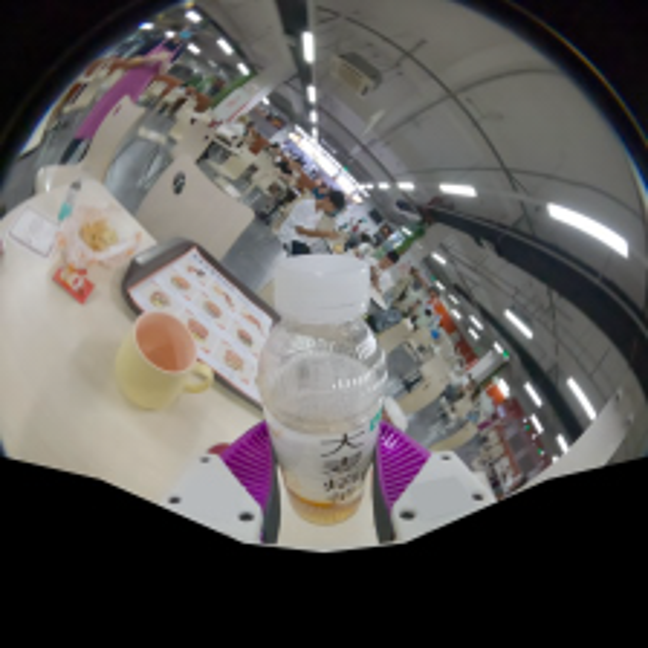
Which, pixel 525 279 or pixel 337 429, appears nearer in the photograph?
pixel 337 429

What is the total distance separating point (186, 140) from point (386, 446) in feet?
7.851

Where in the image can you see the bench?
(65, 406)

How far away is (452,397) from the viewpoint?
4.896 meters

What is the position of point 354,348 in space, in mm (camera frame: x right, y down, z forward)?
(11, 9, 93)

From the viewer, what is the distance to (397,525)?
57mm

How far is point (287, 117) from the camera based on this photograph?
5.629 metres

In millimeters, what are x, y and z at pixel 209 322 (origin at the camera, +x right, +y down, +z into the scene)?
(-213, -1, 437)

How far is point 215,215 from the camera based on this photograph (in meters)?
0.654

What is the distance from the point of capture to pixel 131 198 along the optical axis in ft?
5.377

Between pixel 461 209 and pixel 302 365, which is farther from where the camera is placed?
pixel 461 209

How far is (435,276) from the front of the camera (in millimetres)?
7591

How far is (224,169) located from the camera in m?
2.568

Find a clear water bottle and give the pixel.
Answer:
(322, 391)

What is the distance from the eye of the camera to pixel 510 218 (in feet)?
11.476

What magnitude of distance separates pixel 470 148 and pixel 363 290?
4652mm

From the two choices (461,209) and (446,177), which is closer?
(446,177)

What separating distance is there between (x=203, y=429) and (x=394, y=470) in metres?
0.299

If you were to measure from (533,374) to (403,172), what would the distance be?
255.85 inches

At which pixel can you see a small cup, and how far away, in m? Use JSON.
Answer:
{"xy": [169, 357], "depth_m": 0.296}
